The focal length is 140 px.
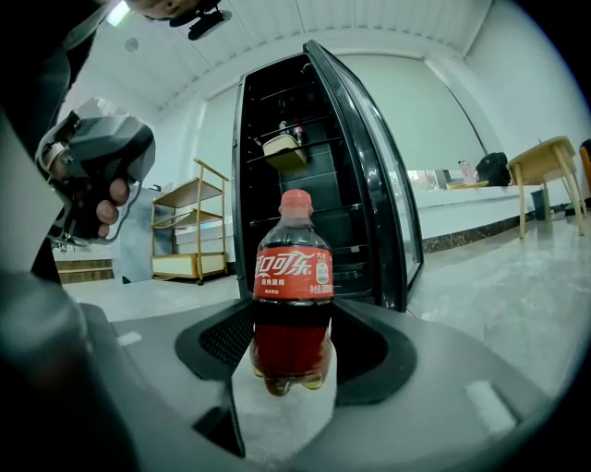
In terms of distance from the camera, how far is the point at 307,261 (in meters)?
0.097

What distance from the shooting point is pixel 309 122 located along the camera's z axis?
41.5 cm

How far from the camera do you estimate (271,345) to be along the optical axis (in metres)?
0.087

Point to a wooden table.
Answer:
(545, 161)

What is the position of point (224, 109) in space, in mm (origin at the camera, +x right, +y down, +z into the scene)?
(-917, -1643, 1402)

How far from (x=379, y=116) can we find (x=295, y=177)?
19.57 inches

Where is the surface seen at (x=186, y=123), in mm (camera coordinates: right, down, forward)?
(-1449, -1465, 1335)

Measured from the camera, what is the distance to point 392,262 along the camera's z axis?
0.218m

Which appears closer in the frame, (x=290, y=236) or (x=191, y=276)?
(x=290, y=236)

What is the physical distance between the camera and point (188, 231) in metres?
1.125

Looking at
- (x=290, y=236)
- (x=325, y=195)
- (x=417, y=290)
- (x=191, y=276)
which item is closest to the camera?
(x=290, y=236)

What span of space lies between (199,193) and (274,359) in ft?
3.177

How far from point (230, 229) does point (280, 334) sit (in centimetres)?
104.4

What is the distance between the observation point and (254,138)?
48.2 centimetres

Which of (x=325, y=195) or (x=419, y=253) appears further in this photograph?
(x=325, y=195)

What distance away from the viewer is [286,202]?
0.121 metres

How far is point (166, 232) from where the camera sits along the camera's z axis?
1.072 metres

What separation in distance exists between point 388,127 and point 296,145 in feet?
1.459
